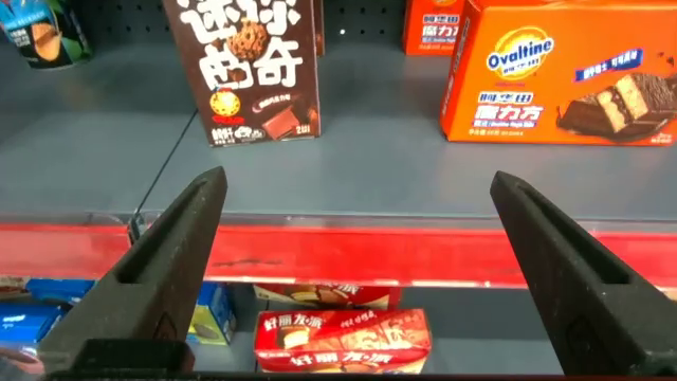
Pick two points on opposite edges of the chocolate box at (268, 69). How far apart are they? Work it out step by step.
Real size ≈ 8.9 cm
Endpoints: (186, 73), (316, 68)
Size in the image = √((316 - 186)² + (73 - 68)²) = 130 px
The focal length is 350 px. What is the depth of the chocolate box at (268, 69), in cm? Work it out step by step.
Depth = focal length · real size / size in the image = 350 · 8.9 / 130 = 24.0 cm
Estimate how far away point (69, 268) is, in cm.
24.8
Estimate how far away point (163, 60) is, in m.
0.40
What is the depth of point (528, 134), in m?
0.28
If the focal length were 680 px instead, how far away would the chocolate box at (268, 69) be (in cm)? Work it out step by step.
Depth = focal length · real size / size in the image = 680 · 8.9 / 130 = 46.6 cm
